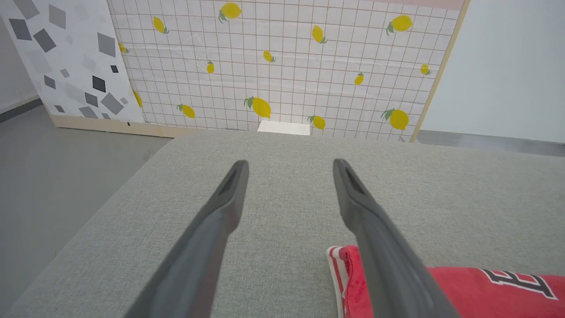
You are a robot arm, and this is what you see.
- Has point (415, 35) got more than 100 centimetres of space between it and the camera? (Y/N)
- N
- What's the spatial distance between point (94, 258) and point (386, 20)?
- About 94.5 centimetres.
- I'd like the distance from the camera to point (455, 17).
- About 70.3 centimetres.
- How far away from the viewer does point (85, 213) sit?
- The camera is 73.1 centimetres from point (85, 213).
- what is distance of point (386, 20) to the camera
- Looks like 72.9 centimetres.
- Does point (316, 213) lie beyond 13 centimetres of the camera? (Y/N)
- Y
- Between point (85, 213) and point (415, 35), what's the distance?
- Somewhere around 132.5 centimetres.
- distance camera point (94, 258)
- It's about 22.1 centimetres away.
